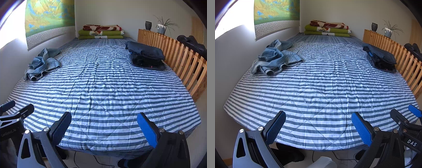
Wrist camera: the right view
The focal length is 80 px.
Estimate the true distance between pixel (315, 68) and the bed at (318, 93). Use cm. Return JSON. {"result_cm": 18}
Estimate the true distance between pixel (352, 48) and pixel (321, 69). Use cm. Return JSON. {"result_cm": 53}
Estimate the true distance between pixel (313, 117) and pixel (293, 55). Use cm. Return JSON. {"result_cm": 43}
